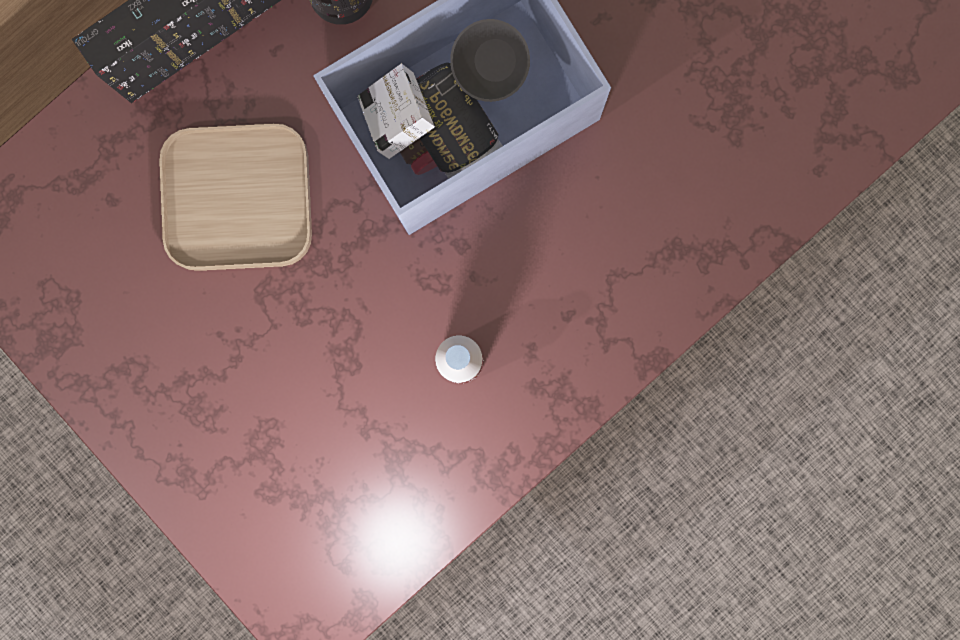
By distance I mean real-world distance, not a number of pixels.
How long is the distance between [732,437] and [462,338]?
1059 mm

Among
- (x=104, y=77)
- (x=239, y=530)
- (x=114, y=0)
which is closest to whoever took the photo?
(x=104, y=77)

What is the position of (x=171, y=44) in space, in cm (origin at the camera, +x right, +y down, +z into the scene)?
(-39.5, -35.3, 203.1)

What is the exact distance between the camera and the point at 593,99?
6.325 ft

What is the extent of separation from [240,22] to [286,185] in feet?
0.742

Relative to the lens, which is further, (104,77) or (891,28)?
(891,28)

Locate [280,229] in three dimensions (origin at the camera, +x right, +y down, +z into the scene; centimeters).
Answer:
(-26.8, -12.2, 213.1)

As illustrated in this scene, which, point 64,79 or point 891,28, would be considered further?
point 64,79

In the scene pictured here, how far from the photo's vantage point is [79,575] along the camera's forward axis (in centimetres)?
290.9

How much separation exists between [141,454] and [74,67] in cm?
76.5

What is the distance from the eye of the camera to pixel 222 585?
2.110m

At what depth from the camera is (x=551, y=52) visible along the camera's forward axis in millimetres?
2138

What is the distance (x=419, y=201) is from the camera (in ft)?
6.273

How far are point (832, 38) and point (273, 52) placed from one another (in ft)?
2.477

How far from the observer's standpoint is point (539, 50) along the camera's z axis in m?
2.139

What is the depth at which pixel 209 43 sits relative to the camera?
2123 millimetres

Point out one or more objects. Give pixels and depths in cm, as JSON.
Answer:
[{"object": "bottle", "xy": [459, 359], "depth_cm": 193.5}, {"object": "box", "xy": [395, 111], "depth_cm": 194.1}]

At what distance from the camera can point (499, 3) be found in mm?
2088
